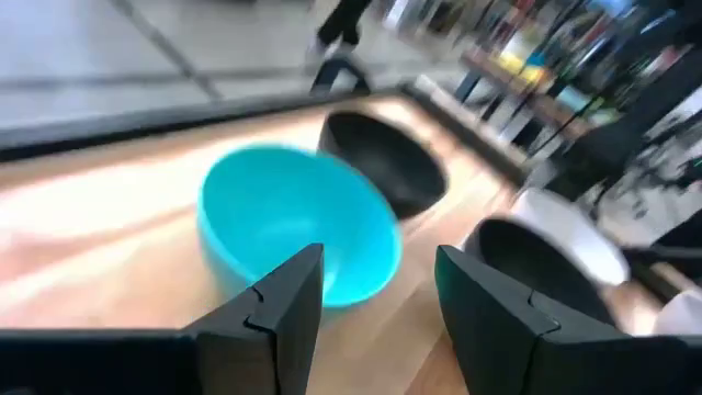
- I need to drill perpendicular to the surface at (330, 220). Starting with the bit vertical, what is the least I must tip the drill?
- 63 deg
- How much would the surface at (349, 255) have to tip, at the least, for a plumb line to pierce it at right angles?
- 61 deg
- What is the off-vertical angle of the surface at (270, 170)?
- 21 deg
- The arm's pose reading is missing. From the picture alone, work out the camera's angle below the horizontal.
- 36 deg
